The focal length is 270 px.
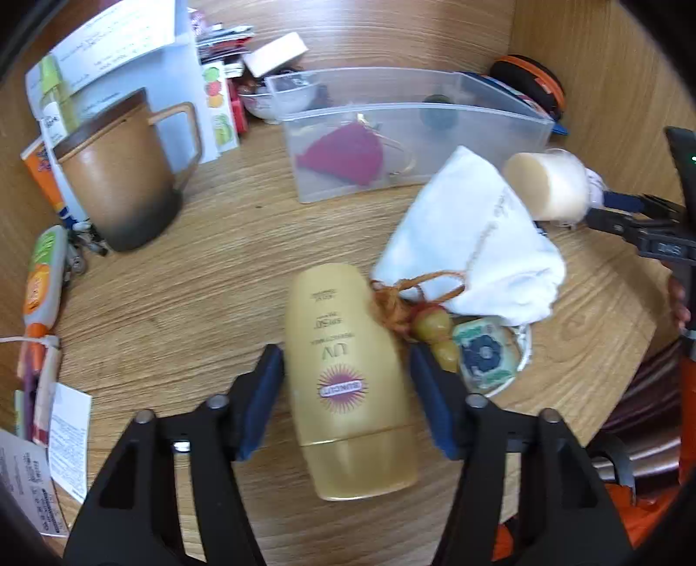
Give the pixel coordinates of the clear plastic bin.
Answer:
[413, 117]

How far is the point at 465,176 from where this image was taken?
141 mm

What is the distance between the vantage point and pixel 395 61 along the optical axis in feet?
1.065

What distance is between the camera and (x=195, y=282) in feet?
0.500

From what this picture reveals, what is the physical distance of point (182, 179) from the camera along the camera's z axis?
179 millimetres

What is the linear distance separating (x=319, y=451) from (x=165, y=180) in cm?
21.0

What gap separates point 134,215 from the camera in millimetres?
148

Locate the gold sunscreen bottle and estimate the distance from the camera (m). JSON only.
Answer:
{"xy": [346, 383], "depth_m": 0.093}

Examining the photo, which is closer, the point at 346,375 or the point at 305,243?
the point at 346,375

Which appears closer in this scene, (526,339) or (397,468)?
(397,468)

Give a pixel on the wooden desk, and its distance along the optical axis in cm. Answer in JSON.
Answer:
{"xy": [195, 278], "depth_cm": 15.4}

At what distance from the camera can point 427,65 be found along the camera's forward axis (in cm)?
34.1

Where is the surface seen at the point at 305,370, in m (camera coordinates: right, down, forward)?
(-0.017, 0.035, 0.099)

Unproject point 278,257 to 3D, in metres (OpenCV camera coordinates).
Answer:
(-0.044, -0.016, 0.164)

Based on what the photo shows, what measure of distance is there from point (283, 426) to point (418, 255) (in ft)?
0.345

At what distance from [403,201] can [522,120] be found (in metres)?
0.141

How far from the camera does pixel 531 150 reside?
0.201 m

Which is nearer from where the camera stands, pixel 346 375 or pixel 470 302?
pixel 346 375

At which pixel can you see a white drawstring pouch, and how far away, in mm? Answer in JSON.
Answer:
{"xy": [473, 244], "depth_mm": 124}

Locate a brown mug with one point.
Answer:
[116, 183]

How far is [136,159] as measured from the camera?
0.127 m

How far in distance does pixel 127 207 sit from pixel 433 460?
0.244 m
